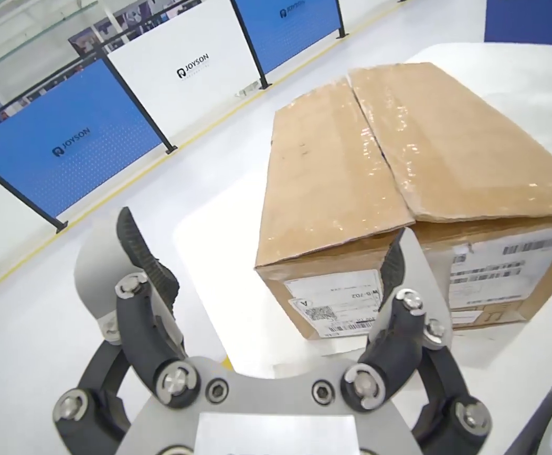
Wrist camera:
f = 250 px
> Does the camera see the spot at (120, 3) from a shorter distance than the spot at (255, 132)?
No.
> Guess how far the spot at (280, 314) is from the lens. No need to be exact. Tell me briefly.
Depth: 0.4 meters.
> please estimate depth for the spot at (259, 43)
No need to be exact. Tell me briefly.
2.7 meters, roughly.
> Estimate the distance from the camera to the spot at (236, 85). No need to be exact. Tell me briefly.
It's roughly 2.8 meters from the lens.
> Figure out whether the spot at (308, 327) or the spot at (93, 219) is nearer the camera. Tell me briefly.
That's the spot at (308, 327).
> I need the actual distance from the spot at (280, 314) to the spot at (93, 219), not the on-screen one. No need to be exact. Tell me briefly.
Straight line: 2.6 meters.
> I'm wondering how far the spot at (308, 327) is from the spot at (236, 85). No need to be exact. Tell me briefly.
Roughly 3.1 meters in a straight line.
